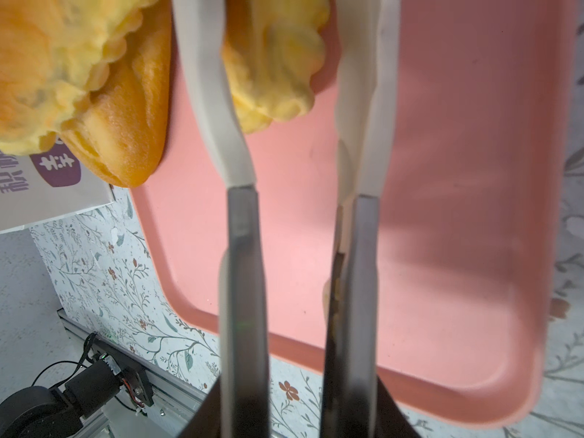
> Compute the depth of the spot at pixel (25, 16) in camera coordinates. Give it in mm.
It's roughly 86 millimeters from the lens.
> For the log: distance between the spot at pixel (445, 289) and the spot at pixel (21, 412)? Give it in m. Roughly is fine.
That's roughly 0.53 meters.
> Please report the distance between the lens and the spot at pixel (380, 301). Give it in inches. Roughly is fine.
5 inches from the camera.
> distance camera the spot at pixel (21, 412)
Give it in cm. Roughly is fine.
34 centimeters.
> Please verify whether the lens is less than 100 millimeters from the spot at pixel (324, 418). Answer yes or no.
yes
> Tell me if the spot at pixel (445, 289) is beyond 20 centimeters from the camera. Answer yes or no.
no
